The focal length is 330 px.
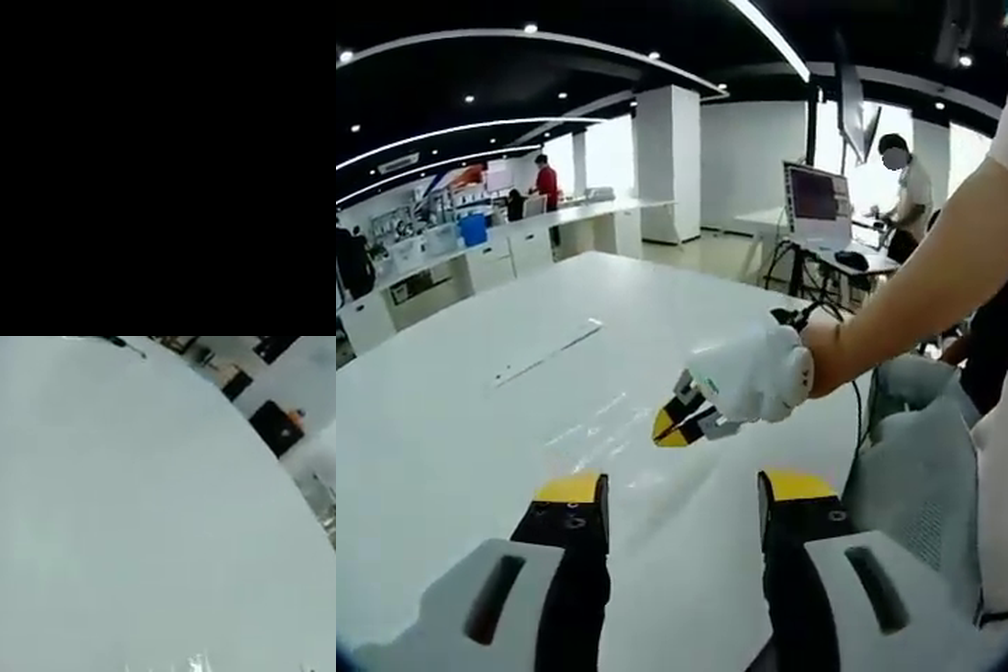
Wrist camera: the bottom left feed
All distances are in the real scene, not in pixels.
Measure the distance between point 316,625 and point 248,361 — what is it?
3.518 m

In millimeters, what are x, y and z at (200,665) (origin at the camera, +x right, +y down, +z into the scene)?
(31, 133, 255)

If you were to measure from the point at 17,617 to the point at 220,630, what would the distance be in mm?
200

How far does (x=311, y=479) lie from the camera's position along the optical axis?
2925 millimetres

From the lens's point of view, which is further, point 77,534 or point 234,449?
point 234,449

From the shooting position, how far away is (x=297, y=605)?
484 millimetres

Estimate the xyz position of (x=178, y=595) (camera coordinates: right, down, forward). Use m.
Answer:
(0.010, 0.084, 0.297)

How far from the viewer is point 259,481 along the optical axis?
2.609ft

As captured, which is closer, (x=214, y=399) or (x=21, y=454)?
(x=21, y=454)

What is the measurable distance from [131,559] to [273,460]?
1.008m

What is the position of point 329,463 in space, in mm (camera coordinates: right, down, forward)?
(1480, -472, 2839)

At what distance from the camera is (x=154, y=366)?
100.2 cm

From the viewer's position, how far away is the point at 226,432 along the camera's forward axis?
36.67 inches

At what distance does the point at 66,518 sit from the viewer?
0.271 metres

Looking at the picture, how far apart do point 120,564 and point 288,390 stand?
10.274 feet

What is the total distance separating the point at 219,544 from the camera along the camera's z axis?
421mm

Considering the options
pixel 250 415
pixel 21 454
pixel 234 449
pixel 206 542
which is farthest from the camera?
pixel 250 415

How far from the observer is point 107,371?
2.178 feet

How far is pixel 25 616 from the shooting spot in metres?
0.184

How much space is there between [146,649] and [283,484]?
886 millimetres

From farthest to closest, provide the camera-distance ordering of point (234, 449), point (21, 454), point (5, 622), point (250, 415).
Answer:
1. point (250, 415)
2. point (234, 449)
3. point (21, 454)
4. point (5, 622)

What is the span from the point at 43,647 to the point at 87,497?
16.3cm

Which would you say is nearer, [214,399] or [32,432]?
[32,432]
